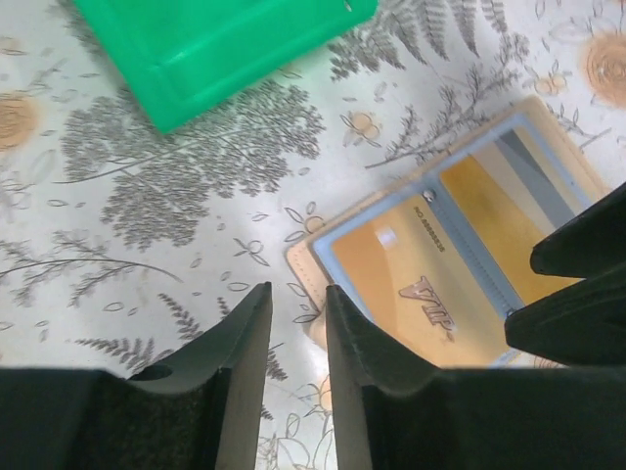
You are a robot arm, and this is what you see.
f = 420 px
* **which nearer the spot at pixel column 248, row 201 or the spot at pixel column 162, row 67:** spot at pixel column 162, row 67
* **range to the spot at pixel column 350, row 168 (inches):** 8.6
* **dist the spot at pixel column 350, row 168 to the spot at pixel column 514, row 294 (inches):** 4.1
* **the spot at pixel column 130, row 252 z distance from camera (inches):** 8.0
* **the spot at pixel column 583, row 164 distance to camera (inches):** 8.9
* **camera range to the spot at pixel column 514, row 294 (inches):** 8.3
